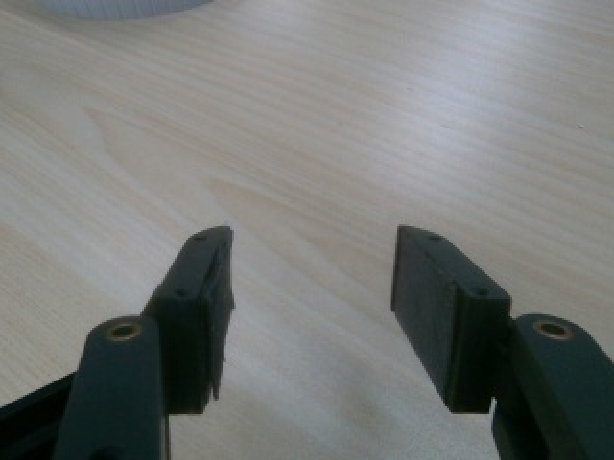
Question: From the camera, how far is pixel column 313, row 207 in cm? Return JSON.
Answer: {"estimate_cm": 17.3}

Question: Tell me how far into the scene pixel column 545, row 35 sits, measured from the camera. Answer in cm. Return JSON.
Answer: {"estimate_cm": 25.7}

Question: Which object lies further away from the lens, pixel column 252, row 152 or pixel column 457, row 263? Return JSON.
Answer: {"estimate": "pixel column 252, row 152"}

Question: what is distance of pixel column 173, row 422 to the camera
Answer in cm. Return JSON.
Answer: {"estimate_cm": 12.2}

